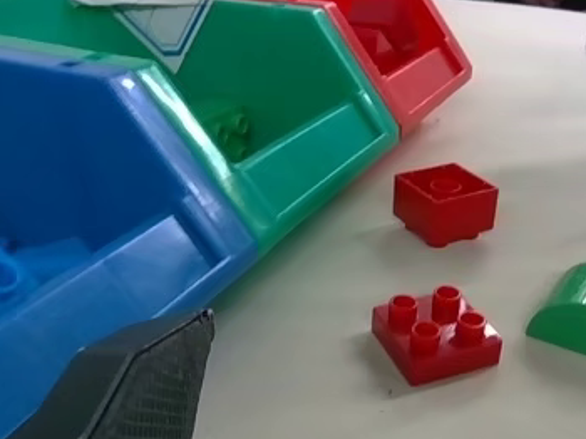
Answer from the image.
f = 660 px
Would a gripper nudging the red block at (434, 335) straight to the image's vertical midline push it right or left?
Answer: Left
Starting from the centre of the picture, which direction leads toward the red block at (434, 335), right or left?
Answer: Right
